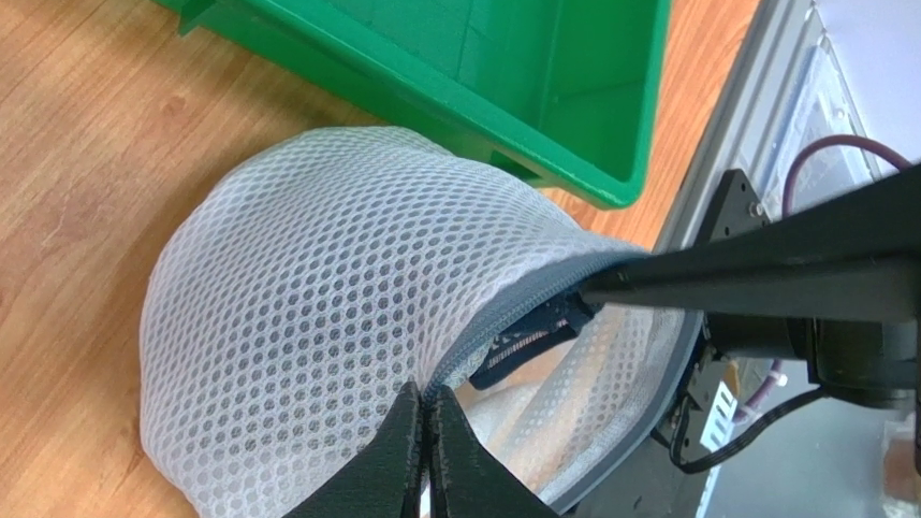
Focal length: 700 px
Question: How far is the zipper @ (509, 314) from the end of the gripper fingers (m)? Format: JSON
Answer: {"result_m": 0.026}

